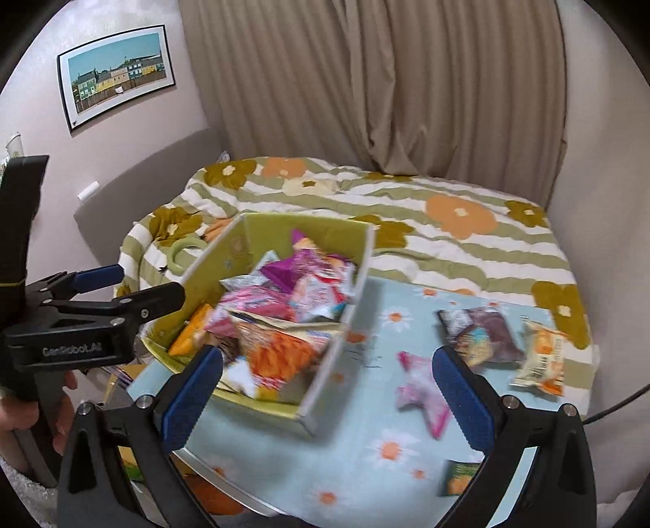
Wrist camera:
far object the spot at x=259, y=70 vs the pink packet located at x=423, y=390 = The spot at x=259, y=70.
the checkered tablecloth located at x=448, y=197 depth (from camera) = Not in view.
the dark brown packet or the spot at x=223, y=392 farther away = The dark brown packet.
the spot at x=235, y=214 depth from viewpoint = 109 centimetres.
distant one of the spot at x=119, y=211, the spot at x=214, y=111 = The spot at x=214, y=111.
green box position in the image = x=268, y=230
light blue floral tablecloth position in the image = x=366, y=447
